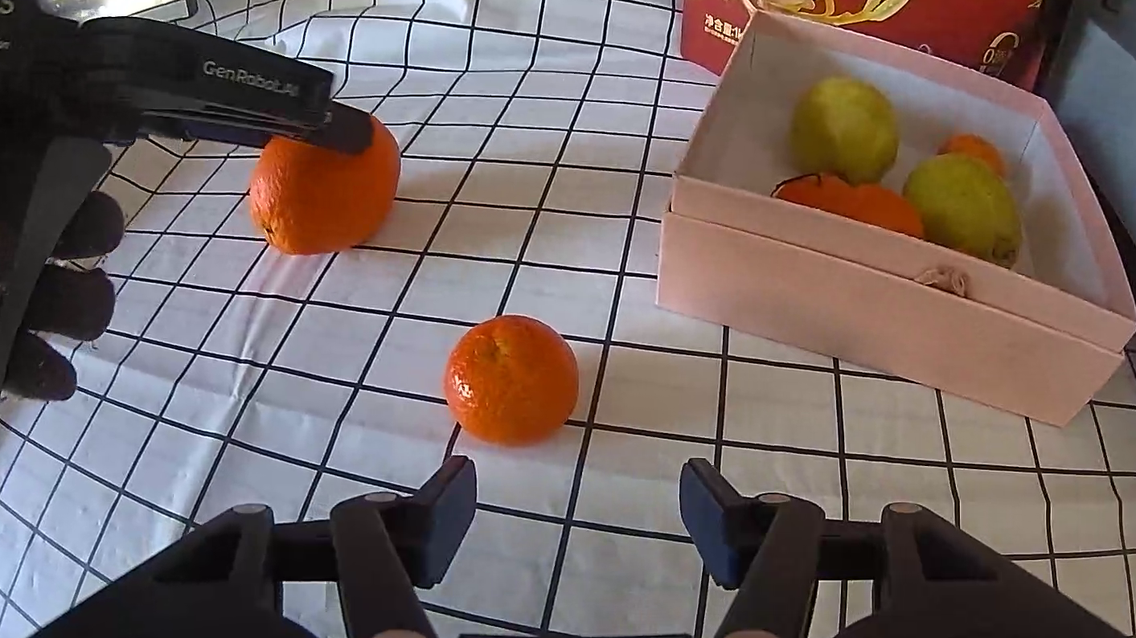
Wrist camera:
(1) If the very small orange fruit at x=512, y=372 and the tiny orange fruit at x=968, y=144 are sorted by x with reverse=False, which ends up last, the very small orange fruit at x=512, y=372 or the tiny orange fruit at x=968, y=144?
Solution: the tiny orange fruit
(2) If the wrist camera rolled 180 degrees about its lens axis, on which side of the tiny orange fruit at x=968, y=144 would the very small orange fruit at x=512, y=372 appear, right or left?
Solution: right
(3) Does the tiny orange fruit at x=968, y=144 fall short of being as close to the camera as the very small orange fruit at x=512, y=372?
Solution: yes
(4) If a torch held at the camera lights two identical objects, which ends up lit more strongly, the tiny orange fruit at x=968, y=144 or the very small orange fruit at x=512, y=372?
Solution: the very small orange fruit
